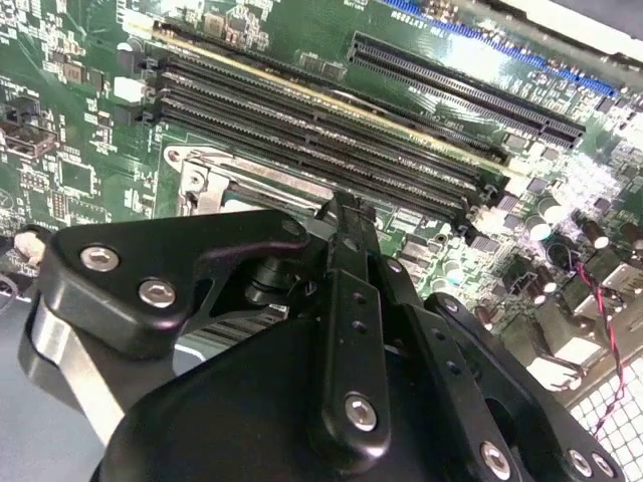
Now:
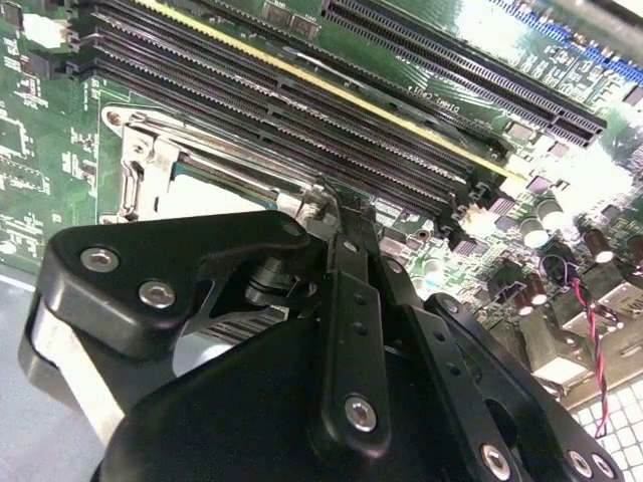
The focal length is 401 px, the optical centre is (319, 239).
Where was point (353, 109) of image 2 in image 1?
[375, 133]
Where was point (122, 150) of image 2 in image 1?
[180, 182]
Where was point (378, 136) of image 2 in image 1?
[398, 154]
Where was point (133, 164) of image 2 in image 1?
[187, 194]
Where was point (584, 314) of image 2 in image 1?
[592, 297]
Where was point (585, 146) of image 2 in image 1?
[570, 147]
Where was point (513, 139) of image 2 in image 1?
[511, 148]
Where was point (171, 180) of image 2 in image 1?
[221, 206]
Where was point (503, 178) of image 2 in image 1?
[507, 179]
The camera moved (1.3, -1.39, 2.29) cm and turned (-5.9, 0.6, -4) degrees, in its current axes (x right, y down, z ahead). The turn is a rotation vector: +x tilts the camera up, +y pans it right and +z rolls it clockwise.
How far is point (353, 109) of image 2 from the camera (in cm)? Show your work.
Same point in image 1: (375, 133)
Lens distortion: small
Without the rotation = (375, 133) rotated by (5.9, -0.6, 4) degrees = (381, 92)
Parallax in x = 381 - 353 = 28 px
Pixels from centre = 381 - 319 = 62 px
Depth = (focal length * move right - pixels from centre * move ahead) / parallax = (401 * 1.3 - 62 * 2.29) / 28 = (521.3 - 141.98) / 28 = 379.32 / 28 = 13.5 cm
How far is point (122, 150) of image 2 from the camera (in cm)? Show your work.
Same point in image 1: (180, 182)
Lens distortion: small
Without the rotation = (180, 182) rotated by (5.9, -0.6, 4) degrees = (178, 129)
Parallax in x = 178 - 122 = 56 px
Pixels from centre = 178 - 319 = -141 px
Depth = (focal length * move right - pixels from centre * move ahead) / parallax = (401 * 1.3 - (-141) * 2.29) / 56 = (521.3 - (-322.89)) / 56 = 844.19 / 56 = 15.1 cm
